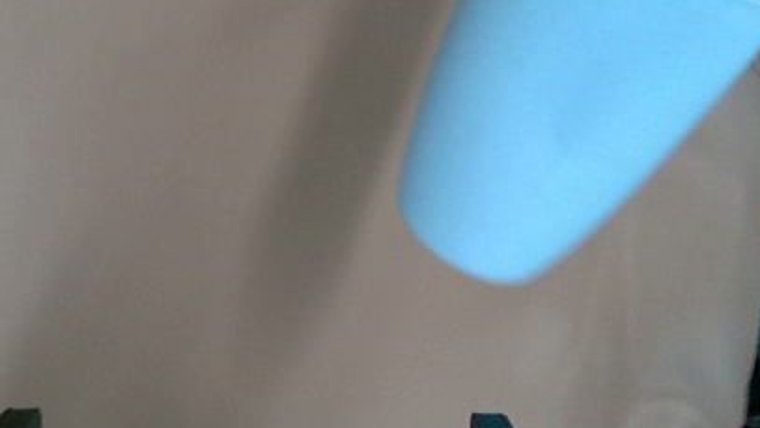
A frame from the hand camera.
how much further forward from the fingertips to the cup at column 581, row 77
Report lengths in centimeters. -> About 11.4 centimeters
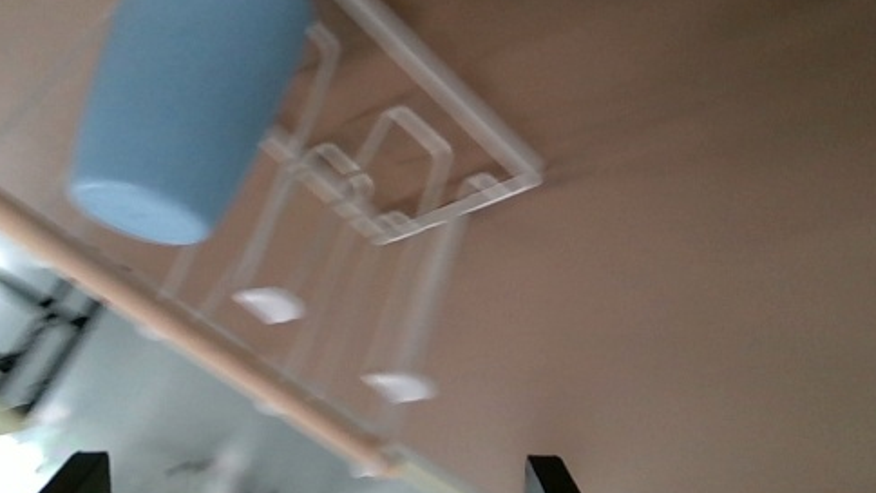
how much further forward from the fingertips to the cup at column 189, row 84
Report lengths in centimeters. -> About 9.0 centimeters
